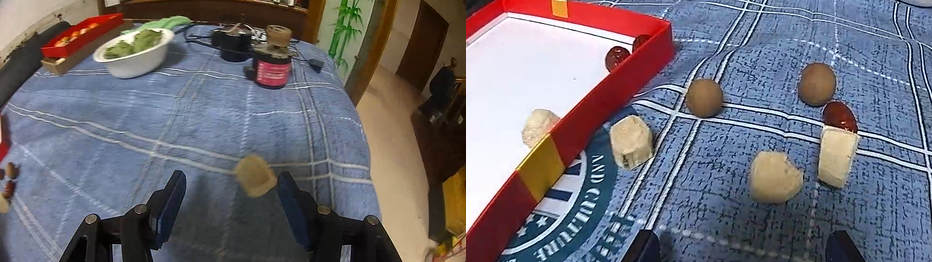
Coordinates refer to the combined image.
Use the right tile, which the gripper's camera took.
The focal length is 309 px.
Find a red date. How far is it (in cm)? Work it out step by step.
Location: (839, 115)
Endpoints: (822, 110), (856, 120)
Size in the image = √((856 − 822)² + (120 − 110)²) = 35 px
Actual size ≈ 2.0 cm
Depth = focal length × actual size ÷ size in the image = 309 × 2.0 ÷ 35 = 17.7 cm
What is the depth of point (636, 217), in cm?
13.6
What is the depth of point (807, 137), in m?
0.17
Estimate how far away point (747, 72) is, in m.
0.20
